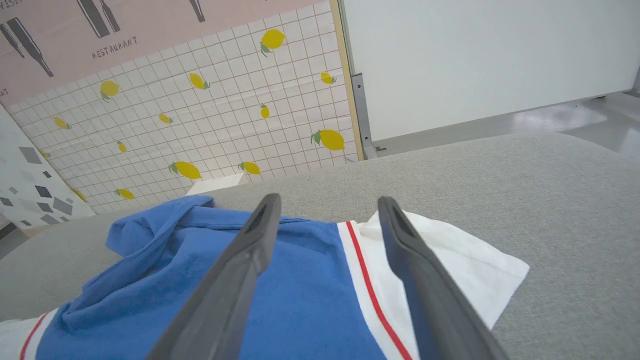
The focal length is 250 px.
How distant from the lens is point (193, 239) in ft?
0.82

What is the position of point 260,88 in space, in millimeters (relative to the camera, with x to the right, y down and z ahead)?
(-194, -290, 792)

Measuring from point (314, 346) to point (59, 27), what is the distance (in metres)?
1.10

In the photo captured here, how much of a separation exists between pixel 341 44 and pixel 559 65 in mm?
854

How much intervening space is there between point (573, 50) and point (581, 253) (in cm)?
111.8

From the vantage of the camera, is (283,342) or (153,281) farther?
(153,281)

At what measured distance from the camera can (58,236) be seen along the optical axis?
0.43 meters

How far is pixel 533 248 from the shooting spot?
205 mm

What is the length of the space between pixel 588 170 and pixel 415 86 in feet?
2.49

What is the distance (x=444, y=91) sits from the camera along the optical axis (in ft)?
3.15

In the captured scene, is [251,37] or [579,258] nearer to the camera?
[579,258]

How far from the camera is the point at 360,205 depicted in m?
0.29

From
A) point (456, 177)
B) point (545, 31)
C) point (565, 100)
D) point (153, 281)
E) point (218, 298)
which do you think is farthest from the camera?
point (565, 100)

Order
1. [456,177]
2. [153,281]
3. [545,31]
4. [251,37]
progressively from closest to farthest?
[153,281] → [456,177] → [251,37] → [545,31]

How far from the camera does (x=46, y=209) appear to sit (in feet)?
3.60

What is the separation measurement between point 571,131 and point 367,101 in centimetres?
82.6

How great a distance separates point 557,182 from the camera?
0.27 m

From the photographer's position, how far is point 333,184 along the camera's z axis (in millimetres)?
354

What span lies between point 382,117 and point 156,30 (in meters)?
0.82

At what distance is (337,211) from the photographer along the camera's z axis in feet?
0.96

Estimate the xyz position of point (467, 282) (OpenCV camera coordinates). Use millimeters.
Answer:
(111, 79, 185)

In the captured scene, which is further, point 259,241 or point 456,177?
point 456,177

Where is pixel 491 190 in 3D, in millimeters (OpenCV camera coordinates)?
(189, 14, 274)
